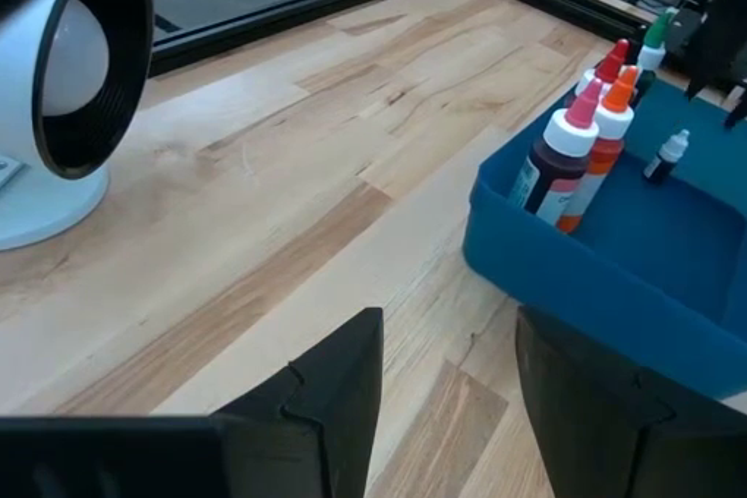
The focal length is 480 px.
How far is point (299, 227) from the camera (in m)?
0.302
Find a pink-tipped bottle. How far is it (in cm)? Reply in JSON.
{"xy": [558, 161], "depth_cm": 26.3}
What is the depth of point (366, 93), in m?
0.424
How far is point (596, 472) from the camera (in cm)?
6.9
